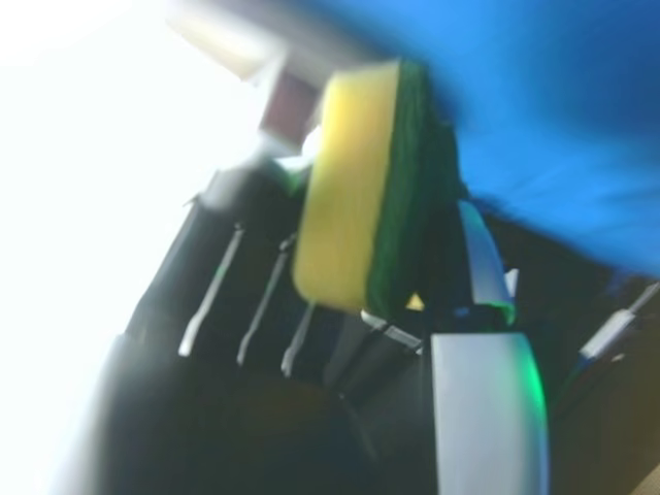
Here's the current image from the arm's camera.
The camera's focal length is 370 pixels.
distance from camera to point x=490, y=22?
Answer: 10.4 cm
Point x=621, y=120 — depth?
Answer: 12.3 cm
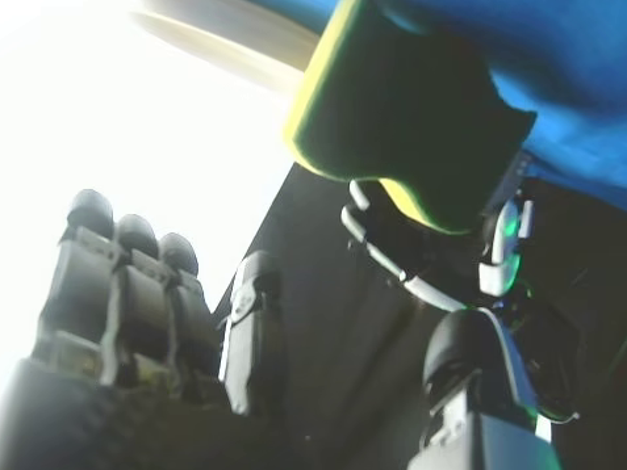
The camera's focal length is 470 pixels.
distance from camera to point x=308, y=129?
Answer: 17.2 cm
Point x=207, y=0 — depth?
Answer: 23.2 cm
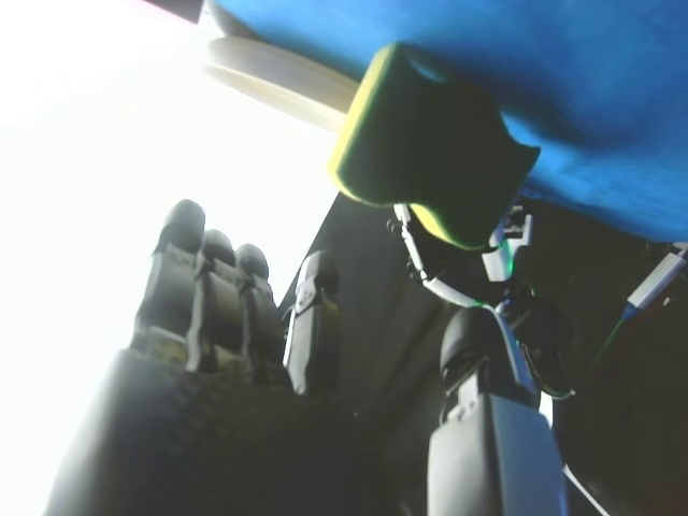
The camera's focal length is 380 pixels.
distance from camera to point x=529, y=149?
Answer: 18.3 cm
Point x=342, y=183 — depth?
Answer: 16.5 cm
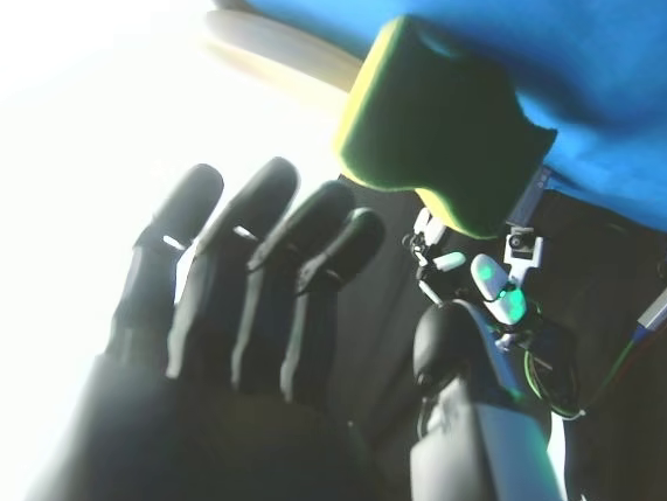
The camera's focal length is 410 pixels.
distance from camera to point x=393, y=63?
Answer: 16.1 cm
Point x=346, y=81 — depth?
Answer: 23.5 cm
